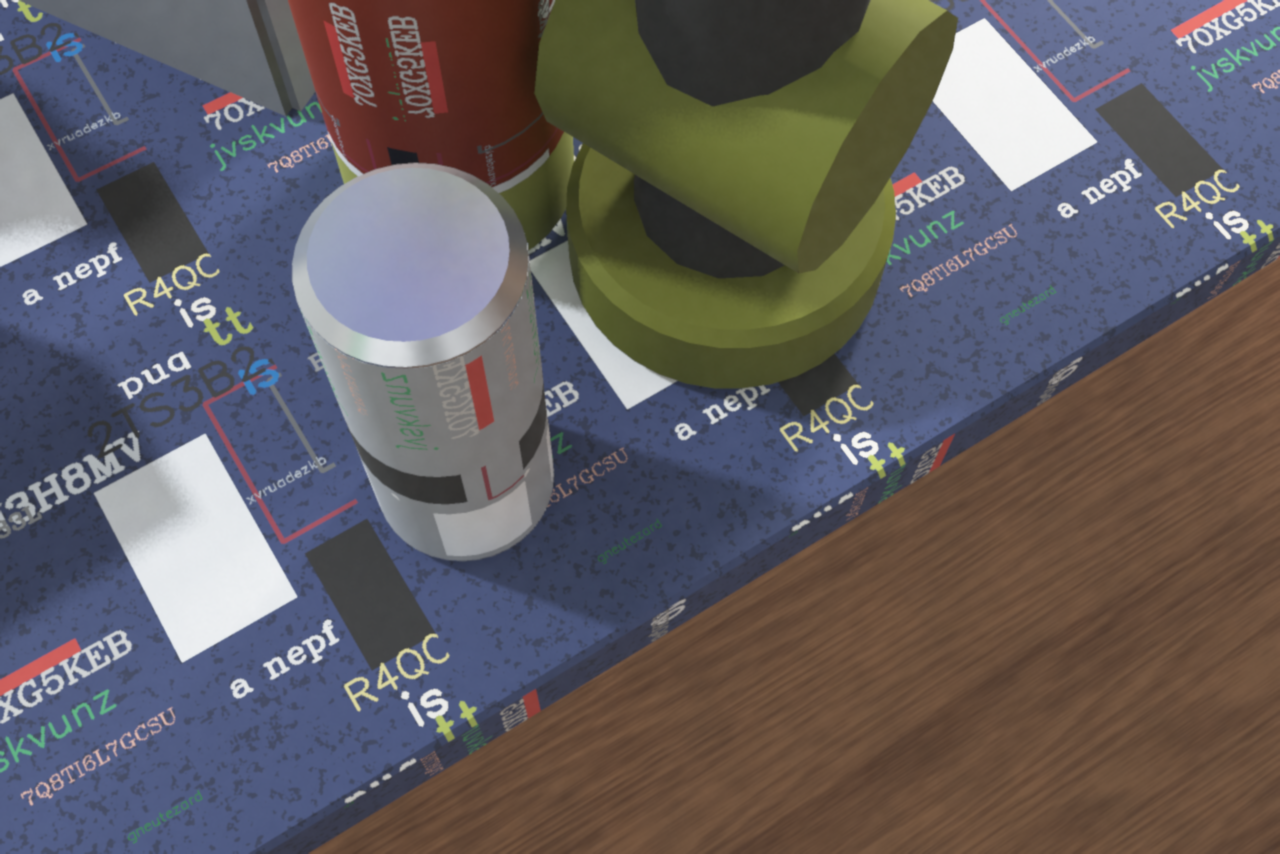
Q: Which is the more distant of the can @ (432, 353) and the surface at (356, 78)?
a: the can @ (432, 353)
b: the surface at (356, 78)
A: b
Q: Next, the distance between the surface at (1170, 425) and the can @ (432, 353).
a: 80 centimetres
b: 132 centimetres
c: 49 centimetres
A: b
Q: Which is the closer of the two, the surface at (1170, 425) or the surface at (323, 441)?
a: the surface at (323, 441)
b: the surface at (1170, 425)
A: a
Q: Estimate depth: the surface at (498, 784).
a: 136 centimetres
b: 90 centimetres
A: a
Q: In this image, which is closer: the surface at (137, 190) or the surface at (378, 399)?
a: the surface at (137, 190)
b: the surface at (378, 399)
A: b
